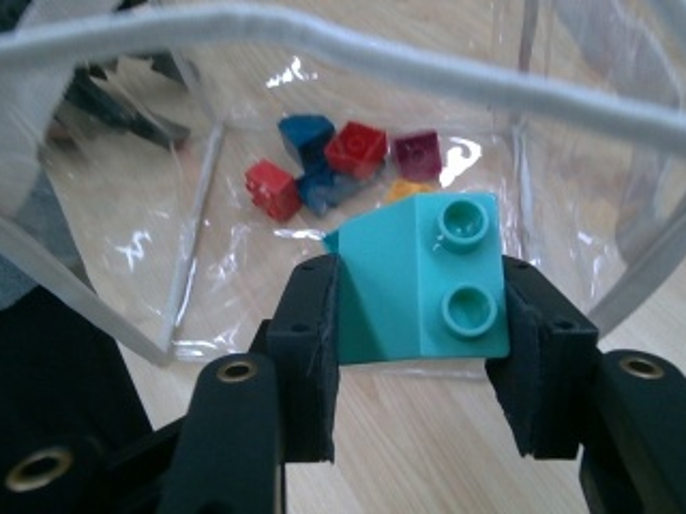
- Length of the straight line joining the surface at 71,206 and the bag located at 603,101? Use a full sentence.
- A straight line from the surface at 71,206 to the bag located at 603,101 would be 38.7 cm long.
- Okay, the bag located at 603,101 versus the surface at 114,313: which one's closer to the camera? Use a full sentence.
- Of the surface at 114,313 and the bag located at 603,101, the one nearer the lens is the bag located at 603,101.
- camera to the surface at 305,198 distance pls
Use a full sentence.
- The z-distance from the camera to the surface at 305,198 is 33.7 cm.
